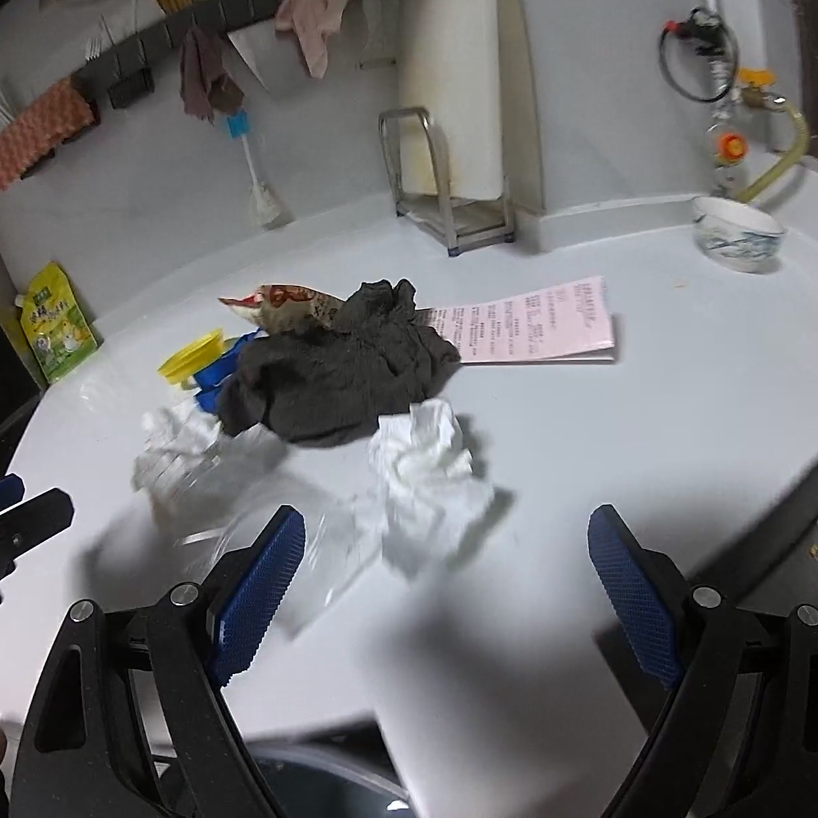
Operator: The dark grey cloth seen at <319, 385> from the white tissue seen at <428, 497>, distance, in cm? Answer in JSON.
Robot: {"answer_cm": 8.5}
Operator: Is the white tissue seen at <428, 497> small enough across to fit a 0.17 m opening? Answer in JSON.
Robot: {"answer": true}
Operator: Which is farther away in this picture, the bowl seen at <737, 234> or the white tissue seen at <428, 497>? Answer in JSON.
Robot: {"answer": "bowl"}
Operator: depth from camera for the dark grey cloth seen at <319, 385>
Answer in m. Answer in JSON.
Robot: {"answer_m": 0.211}
